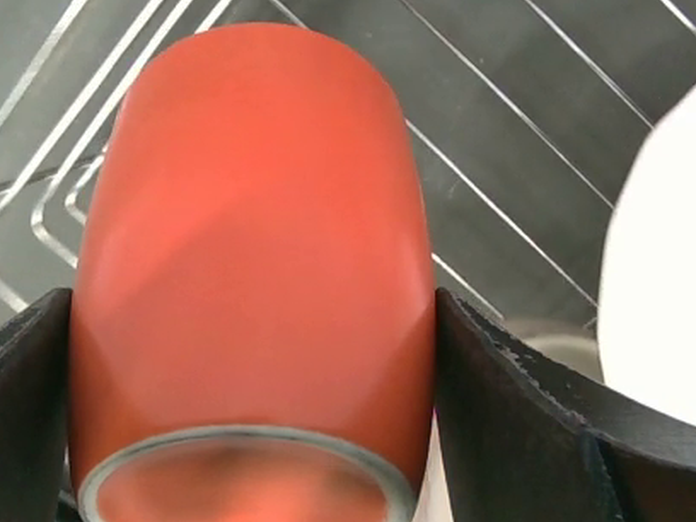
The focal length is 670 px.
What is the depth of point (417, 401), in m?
0.116
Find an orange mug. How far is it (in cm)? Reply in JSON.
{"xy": [251, 364], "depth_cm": 10.4}
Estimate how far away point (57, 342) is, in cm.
12.0
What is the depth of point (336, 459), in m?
0.107
